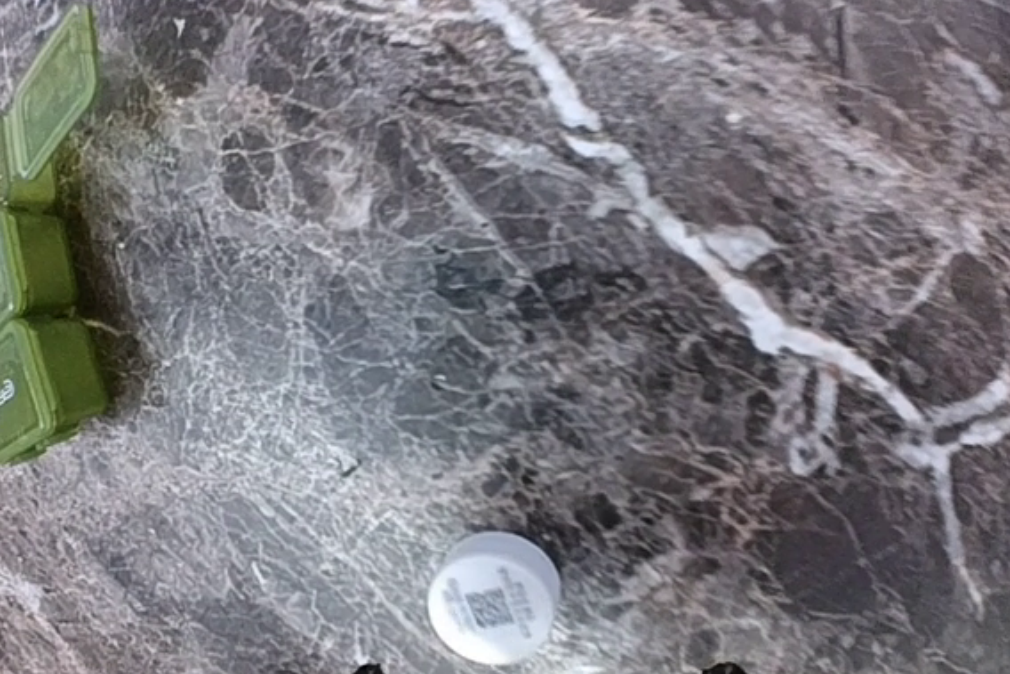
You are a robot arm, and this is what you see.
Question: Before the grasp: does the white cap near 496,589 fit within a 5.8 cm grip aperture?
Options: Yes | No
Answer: Yes

